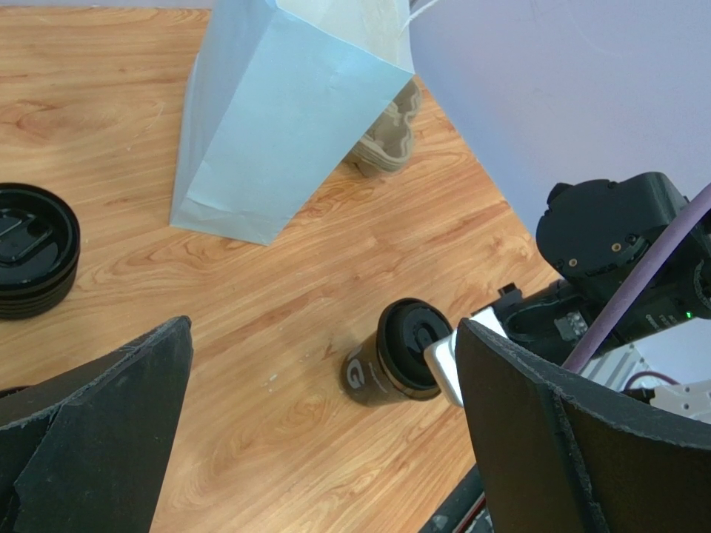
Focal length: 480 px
Tool tip moves 400 mm along its heading. Still short of the black lid at (7, 226) afterwards? Answer yes or no.
No.

By how much should the gripper move forward to bring its tips level with the pale-blue paper bag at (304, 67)?
244 mm.

Identify whether the black lid at (7, 226) is left or right of the gripper in the image.
Left.

